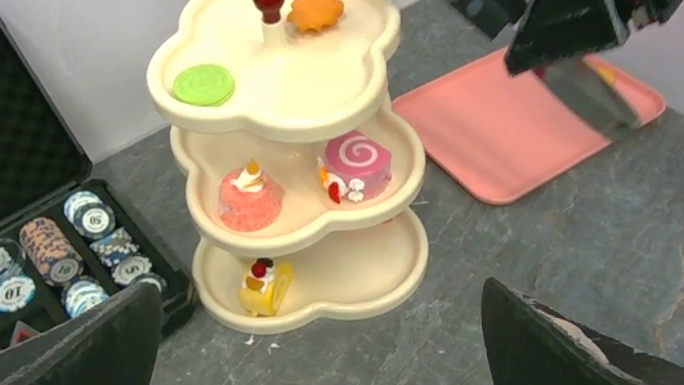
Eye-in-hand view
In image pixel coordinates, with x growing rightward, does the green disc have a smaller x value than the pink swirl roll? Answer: yes
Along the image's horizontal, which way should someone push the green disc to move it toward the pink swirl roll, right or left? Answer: right
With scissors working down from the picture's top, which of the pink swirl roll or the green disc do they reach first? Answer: the green disc
